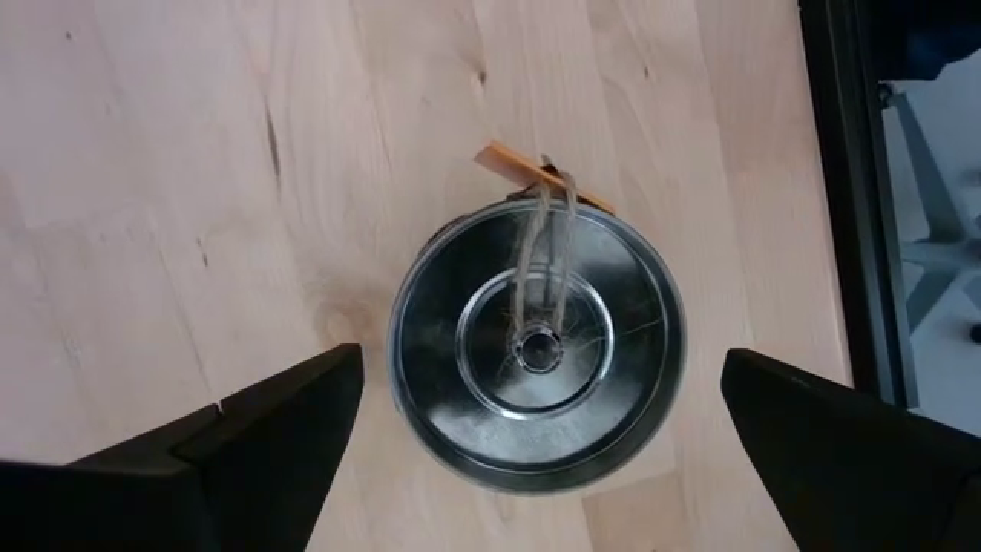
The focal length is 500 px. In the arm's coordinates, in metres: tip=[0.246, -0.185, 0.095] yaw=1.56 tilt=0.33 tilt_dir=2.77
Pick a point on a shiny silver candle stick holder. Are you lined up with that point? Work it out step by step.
Shiny silver candle stick holder: pixel (535, 368)
Going straight down, the gripper lands at: (527, 354)
Error right in the image: about 0.002 m
Error up in the image: about -0.004 m
Image right, in the arm's axes = (cos(yaw), sin(yaw)) = (cos(1.56), sin(1.56)) = (0.011, 1.000)
Image up, in the arm's axes = (-sin(yaw), cos(yaw)) = (-1.000, 0.011)
Move = error right * image right + error up * image up = 0.002 * (0.011, 1.000) + (-0.004) * (-1.000, 0.011) = (0.004, 0.002) m
New position = tip + move = (0.246, -0.185) + (0.004, 0.002) = (0.250, -0.183) m
Distance to move = sqrt(0.004^2 + 0.002^2) = 0.004 m
Lined up (within 0.02 m)? 0.004 < 0.02, so yes
